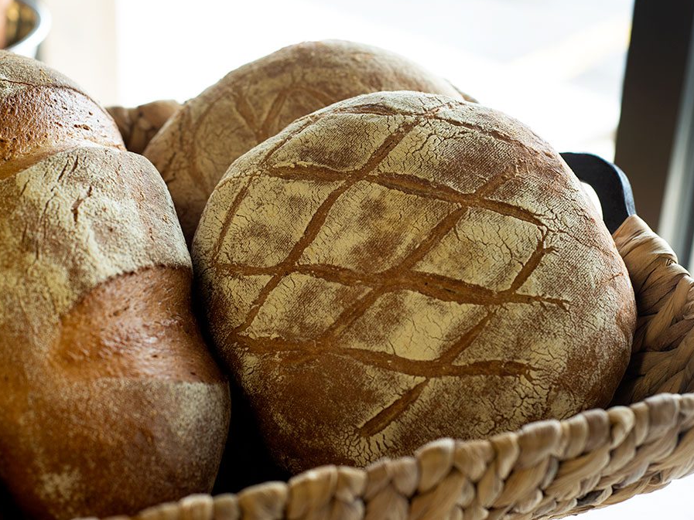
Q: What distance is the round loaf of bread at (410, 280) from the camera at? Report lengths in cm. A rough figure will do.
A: 66 cm.
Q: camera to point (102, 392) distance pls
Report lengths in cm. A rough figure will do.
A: 63 cm.
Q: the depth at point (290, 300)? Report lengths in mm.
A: 677 mm.
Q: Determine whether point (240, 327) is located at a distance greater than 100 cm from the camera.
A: No.
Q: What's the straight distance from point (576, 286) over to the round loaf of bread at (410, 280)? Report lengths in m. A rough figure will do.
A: 0.08 m.
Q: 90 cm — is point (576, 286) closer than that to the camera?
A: Yes.
